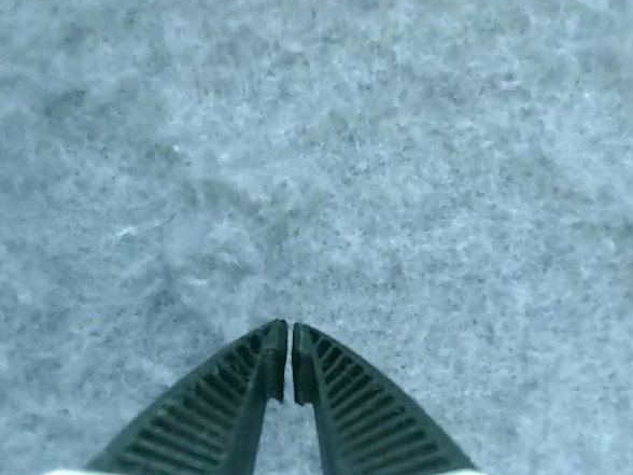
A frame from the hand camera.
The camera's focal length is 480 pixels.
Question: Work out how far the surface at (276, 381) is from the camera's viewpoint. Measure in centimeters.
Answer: Roughly 11.3 cm from the viewpoint.

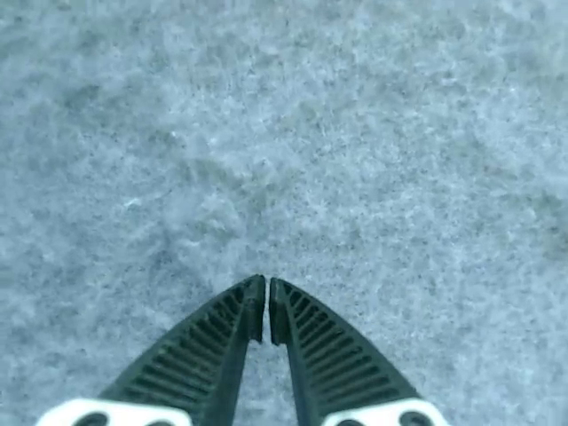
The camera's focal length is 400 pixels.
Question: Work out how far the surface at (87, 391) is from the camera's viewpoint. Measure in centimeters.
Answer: Roughly 13.4 cm from the viewpoint.

